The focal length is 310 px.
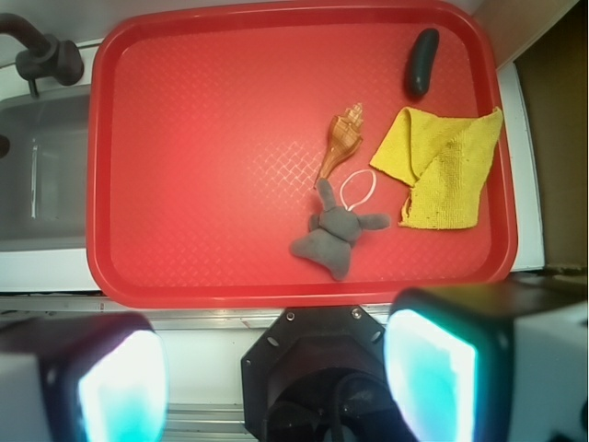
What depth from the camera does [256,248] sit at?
29.7 centimetres

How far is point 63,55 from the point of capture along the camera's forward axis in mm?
295

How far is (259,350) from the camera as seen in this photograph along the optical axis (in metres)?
0.28

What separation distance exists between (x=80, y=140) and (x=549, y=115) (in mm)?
488

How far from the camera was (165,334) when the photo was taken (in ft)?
0.98

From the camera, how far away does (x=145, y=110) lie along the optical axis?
1.029 ft

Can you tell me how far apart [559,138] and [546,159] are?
0.083 ft

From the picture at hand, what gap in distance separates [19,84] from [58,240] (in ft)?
0.66

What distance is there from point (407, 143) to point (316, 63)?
0.12m

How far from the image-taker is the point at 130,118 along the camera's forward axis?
314 mm

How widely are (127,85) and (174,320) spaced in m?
0.25

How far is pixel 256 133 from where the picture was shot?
1.002 feet

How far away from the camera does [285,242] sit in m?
0.30

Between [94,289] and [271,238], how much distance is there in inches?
7.56

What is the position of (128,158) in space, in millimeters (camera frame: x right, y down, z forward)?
(-158, -69, 310)

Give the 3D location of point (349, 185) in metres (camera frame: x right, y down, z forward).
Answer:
(0.068, -0.039, 0.296)

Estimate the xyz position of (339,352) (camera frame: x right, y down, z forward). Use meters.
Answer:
(0.046, 0.097, 0.231)

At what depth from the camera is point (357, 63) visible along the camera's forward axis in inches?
12.05
